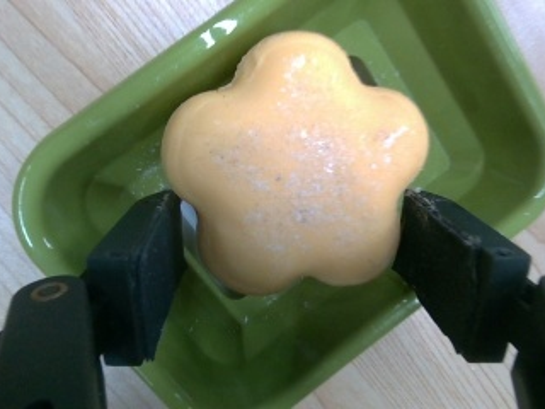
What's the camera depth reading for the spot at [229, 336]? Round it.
12 centimeters
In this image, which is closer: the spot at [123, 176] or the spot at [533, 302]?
the spot at [533, 302]
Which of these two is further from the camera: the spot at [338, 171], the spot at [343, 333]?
the spot at [343, 333]
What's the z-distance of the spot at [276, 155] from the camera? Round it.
7 centimeters
